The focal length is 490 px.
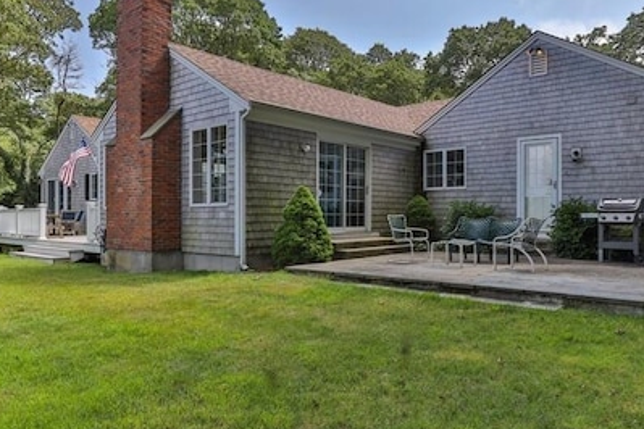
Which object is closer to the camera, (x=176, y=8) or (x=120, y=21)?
(x=120, y=21)

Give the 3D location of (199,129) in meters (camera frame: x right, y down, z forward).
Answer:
(-2.32, -1.63, 9.75)

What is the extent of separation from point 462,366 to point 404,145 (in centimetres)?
893

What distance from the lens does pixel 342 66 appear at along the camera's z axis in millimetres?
28979

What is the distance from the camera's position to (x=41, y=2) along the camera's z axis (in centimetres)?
2220

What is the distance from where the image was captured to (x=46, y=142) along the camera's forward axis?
27.3 m

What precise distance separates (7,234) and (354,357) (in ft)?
50.2

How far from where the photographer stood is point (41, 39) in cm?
2097

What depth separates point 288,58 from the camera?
3026cm

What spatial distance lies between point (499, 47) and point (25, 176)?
2673 centimetres

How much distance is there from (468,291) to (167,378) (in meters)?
3.81

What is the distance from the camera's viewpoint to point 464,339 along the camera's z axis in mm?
4288

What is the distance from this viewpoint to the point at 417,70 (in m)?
33.5

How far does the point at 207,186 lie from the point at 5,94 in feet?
53.2

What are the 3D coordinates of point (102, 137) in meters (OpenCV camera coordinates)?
(-5.73, -2.03, 13.60)

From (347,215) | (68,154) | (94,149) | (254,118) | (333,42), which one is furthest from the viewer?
(333,42)

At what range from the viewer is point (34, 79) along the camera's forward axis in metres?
22.5

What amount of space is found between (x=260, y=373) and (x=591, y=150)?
8853mm

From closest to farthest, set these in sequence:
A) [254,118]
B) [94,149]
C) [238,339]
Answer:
[238,339] → [254,118] → [94,149]

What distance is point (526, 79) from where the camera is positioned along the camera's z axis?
419 inches

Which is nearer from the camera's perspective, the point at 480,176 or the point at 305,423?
the point at 305,423

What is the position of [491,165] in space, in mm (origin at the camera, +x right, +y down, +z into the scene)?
(3949, -1142, 11160)

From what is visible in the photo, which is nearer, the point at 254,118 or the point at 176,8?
the point at 254,118
